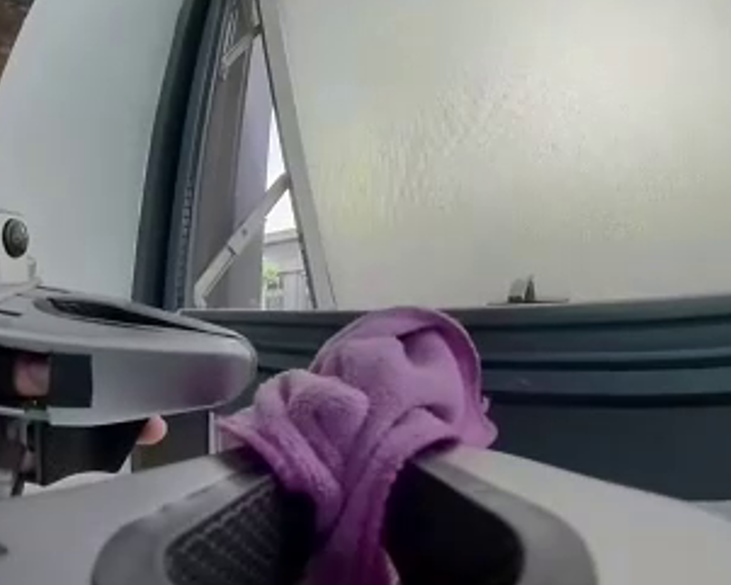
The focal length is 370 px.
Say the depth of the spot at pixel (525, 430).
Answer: 0.239 m
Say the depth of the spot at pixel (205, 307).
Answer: 0.521 m
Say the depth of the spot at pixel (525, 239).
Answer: 0.483 m
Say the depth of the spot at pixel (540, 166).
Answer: 0.451 m
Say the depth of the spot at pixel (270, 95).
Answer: 0.627 m
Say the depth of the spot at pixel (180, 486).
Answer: 0.071 m
